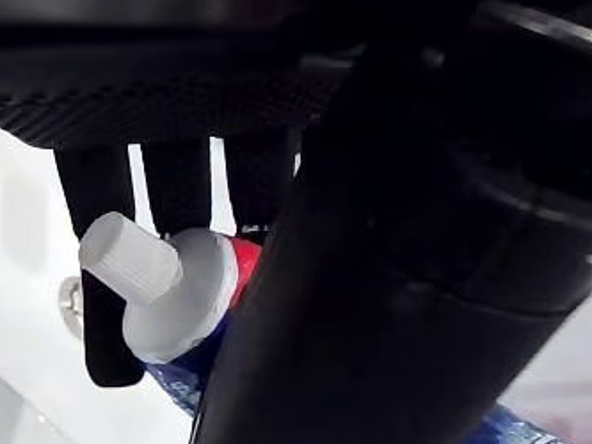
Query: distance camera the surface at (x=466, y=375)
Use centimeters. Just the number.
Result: 5.3
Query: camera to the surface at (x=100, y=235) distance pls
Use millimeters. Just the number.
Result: 98
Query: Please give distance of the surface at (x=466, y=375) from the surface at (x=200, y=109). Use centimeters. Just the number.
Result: 4.7
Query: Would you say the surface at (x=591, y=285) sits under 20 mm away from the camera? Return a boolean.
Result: False
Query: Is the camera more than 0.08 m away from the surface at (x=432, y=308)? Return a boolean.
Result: False
